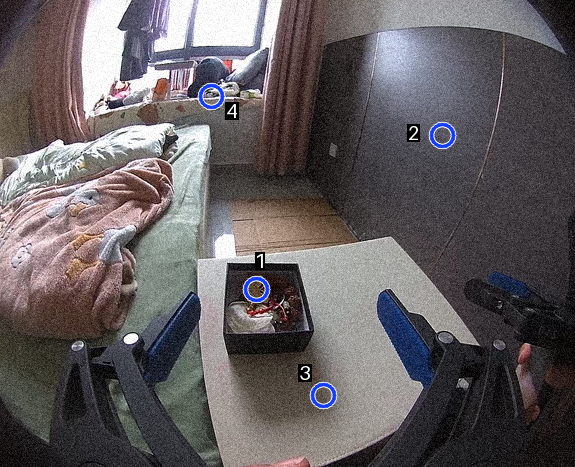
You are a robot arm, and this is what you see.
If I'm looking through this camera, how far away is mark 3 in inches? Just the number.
8.5
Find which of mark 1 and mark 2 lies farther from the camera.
mark 2
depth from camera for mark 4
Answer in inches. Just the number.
59.3
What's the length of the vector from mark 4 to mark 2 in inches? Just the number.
66.1
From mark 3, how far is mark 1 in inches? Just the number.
7.0
